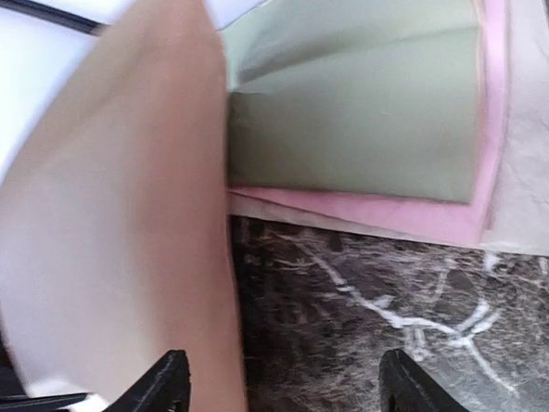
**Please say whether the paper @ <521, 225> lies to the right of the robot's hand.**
Yes

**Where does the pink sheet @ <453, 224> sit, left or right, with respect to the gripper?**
Confirmed: right.

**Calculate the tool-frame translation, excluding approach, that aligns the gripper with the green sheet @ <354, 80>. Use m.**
Move the gripper 0.055 metres to the right and 0.077 metres up.

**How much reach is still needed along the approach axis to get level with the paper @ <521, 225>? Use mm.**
About 54 millimetres, forward only.

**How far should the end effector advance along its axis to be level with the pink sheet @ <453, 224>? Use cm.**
7.2 centimetres along the approach axis.

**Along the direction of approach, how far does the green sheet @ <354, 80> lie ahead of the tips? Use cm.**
I'd say 19.1 centimetres.

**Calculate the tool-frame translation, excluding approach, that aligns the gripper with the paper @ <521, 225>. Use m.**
The sideways and vertical offset from the gripper's axis to the paper @ <521, 225> is 0.123 metres to the right and 0.021 metres up.

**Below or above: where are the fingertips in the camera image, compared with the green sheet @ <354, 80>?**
The fingertips appear below the green sheet @ <354, 80> in the camera image.

